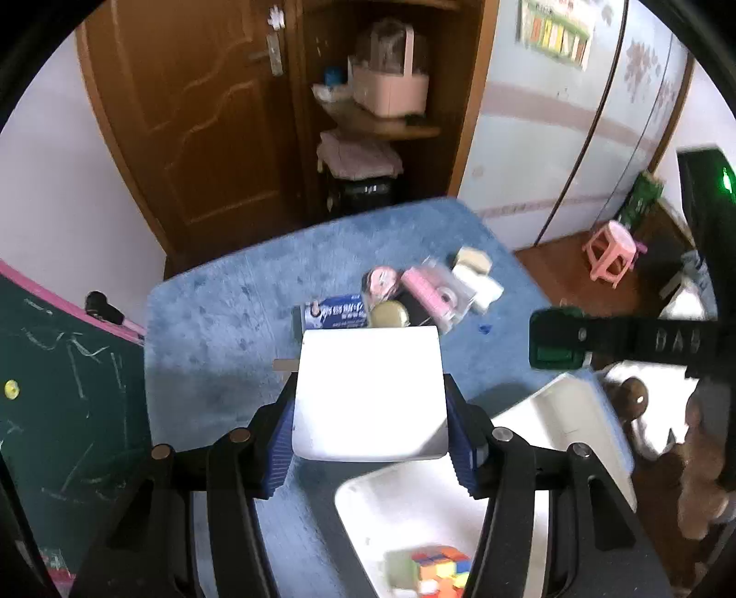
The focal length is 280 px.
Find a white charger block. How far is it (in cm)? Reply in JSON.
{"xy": [369, 387], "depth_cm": 9.3}
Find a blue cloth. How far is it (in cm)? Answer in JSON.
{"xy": [221, 320], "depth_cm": 37.4}
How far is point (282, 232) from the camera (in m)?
1.374
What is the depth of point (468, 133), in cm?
63.3
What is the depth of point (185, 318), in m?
0.374
